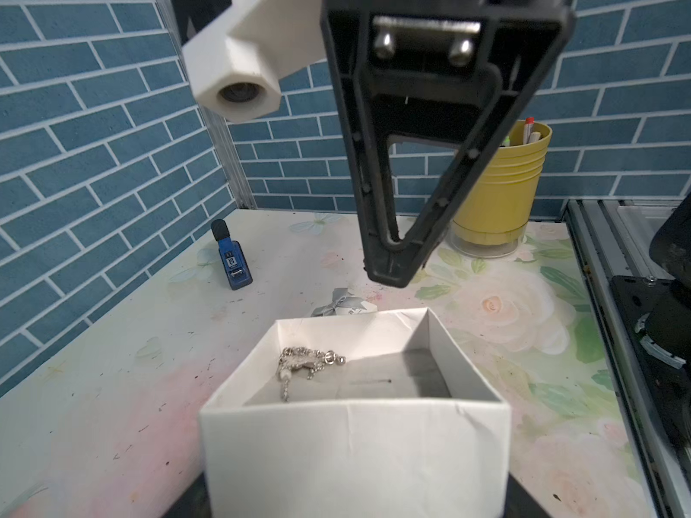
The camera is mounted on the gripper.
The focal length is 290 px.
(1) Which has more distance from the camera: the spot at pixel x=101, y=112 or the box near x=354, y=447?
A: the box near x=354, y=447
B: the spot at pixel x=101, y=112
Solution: B
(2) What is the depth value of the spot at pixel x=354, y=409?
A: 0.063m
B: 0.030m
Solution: A
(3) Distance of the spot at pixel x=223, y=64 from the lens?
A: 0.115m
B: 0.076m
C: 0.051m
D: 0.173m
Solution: A
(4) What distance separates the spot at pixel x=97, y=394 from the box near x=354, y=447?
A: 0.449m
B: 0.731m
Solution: A
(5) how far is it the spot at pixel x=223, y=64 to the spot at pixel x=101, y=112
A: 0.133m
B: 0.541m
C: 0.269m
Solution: B
